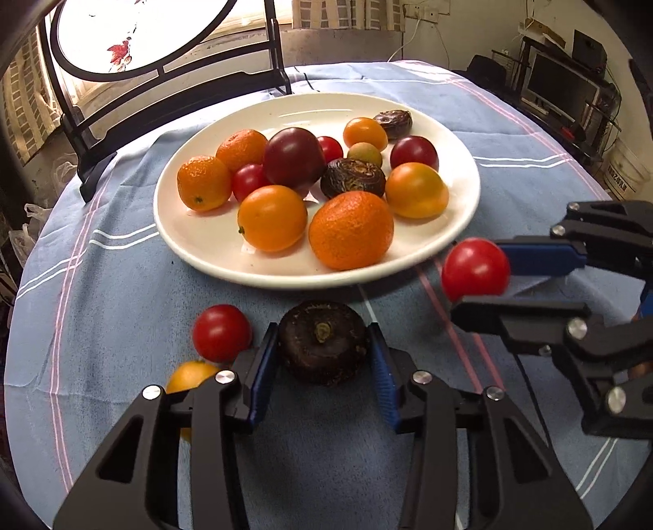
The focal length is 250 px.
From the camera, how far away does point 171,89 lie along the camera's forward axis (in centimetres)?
68.2

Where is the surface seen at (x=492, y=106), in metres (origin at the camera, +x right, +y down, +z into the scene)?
(0.319, -0.303, 0.314)

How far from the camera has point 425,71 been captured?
0.434 metres

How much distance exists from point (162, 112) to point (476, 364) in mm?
461

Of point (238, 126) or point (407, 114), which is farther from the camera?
point (238, 126)

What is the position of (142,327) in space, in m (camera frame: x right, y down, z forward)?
(-0.118, 0.039, 0.129)

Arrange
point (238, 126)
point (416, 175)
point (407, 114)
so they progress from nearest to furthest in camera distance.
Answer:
point (416, 175), point (407, 114), point (238, 126)

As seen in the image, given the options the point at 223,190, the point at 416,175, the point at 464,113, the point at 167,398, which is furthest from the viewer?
the point at 464,113

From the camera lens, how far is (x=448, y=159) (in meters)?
0.178

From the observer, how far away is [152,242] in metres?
0.172

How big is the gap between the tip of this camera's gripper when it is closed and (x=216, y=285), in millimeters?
71

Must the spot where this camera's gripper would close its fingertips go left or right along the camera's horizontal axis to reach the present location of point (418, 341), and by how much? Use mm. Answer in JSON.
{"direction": "right", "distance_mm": 51}

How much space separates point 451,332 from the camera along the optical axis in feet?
0.404

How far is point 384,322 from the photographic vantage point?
0.130 meters

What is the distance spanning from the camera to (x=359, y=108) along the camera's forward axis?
0.784 feet

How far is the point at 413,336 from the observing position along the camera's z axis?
0.125m

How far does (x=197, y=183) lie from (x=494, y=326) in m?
0.181

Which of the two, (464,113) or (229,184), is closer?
(229,184)

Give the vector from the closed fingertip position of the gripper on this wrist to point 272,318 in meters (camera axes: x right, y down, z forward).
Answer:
(-0.027, -0.007, 0.002)

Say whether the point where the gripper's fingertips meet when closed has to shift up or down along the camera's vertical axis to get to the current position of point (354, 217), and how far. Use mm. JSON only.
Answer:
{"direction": "up", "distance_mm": 58}

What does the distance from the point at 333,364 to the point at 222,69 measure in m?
1.101

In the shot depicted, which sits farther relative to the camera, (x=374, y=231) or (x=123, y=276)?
(x=123, y=276)

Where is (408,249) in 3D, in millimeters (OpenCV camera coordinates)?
(49, -11, 138)

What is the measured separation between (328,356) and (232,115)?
259 mm

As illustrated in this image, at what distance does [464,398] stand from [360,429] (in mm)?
53

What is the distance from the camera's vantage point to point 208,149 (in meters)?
0.209

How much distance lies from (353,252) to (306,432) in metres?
0.088
